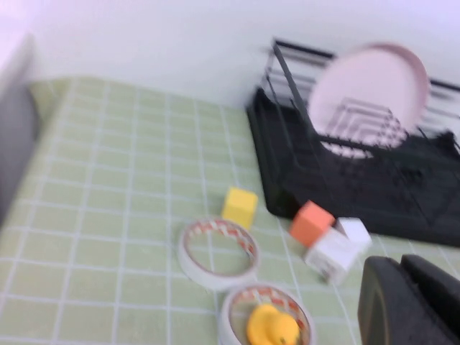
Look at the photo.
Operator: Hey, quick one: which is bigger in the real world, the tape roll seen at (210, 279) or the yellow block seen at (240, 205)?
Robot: The tape roll.
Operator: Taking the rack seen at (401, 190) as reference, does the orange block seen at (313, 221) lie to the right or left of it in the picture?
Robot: Left.
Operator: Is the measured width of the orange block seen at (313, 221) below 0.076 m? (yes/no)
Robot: Yes.
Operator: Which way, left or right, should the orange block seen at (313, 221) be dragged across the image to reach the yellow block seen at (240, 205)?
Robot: Left.
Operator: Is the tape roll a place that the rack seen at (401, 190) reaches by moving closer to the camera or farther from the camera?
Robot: Closer.
